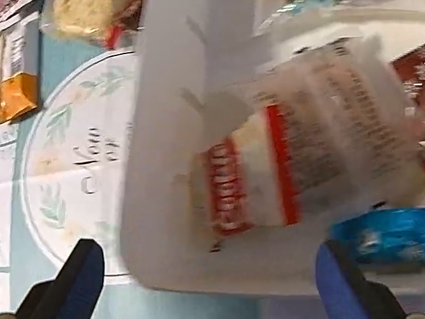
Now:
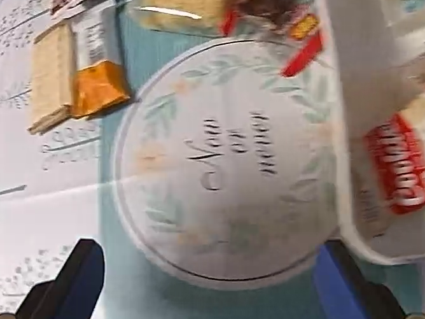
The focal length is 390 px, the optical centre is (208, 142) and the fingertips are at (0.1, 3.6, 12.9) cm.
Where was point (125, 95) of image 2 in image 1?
[33, 105]
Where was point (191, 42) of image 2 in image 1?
[91, 54]
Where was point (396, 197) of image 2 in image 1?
[219, 220]
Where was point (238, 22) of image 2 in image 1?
[122, 36]
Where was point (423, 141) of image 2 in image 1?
[245, 165]
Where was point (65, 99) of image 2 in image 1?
out of view
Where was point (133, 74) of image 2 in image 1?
[44, 83]
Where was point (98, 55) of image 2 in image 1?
[17, 67]
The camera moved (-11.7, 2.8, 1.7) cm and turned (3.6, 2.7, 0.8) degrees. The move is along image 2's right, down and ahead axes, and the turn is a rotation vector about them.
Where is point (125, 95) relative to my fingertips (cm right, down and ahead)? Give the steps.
Match in image 1: (33, 105)
Lens distortion: too large to triangulate
Depth by eye ≈ 33.0 cm
Right of the camera ≈ -7.2 cm
Down from the camera ≈ -4.0 cm
Offset = (right, down, depth) - fingertips = (-7.2, -4.0, 33.0) - (0.1, 3.6, 12.9) = (-7.3, -7.6, 20.1) cm
Between the fingers? no
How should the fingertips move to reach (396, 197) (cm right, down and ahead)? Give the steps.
Match in image 1: (219, 220)
Lens distortion: too large to triangulate
Depth by eye ≈ 21.5 cm
Right of the camera ≈ 11.4 cm
Down from the camera ≈ 3.3 cm
Offset = (right, down, depth) - fingertips = (11.4, 3.3, 21.5) - (0.1, 3.6, 12.9) = (11.3, -0.3, 8.6) cm
Between the fingers? no
